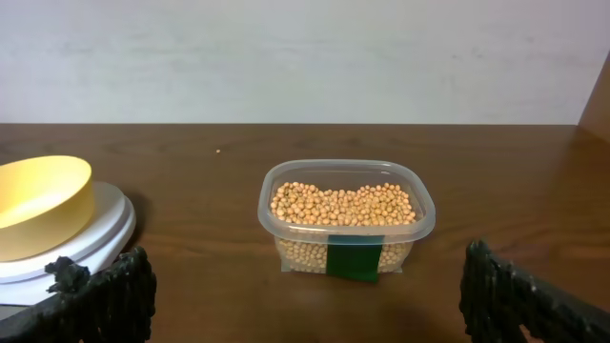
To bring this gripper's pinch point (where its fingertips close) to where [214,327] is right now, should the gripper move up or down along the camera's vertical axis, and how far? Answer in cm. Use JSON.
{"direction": "down", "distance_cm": 9.5}

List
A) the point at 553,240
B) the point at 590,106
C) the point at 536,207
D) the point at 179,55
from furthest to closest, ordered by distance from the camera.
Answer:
1. the point at 590,106
2. the point at 179,55
3. the point at 536,207
4. the point at 553,240

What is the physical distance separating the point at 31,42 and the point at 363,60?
587 mm

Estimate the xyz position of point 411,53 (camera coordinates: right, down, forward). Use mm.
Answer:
(201, -213, 566)

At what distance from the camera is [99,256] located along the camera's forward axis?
0.281 metres

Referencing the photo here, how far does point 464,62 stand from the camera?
1.896 feet

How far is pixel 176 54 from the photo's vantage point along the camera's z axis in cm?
55.3

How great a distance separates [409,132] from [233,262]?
0.431 metres

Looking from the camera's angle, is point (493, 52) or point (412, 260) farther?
point (493, 52)

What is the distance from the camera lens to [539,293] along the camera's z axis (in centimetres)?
6.7

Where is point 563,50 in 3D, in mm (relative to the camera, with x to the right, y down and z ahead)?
(488, -224, 571)

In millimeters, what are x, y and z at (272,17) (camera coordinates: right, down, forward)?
(-51, -261, 528)

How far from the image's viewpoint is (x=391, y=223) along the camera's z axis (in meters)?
0.271

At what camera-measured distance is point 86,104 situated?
23.41 inches

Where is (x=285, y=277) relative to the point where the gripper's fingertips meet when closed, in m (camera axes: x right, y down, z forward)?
(-0.016, 0.069, 0.202)

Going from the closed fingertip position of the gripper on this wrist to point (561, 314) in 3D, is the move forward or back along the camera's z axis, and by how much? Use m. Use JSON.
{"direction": "back", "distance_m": 0.033}

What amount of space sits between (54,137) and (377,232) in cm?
63.8

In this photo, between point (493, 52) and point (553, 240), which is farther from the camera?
point (493, 52)

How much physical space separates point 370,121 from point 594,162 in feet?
1.225

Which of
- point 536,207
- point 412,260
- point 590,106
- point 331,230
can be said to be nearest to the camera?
point 331,230

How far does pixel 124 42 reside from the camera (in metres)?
0.540

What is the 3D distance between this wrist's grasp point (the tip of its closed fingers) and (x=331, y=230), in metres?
0.159

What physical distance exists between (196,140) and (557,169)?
59.8 cm

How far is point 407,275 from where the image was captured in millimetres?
299

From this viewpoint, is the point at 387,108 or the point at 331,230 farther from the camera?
the point at 387,108

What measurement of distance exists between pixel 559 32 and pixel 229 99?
61.8 cm

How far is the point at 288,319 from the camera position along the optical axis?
0.259m
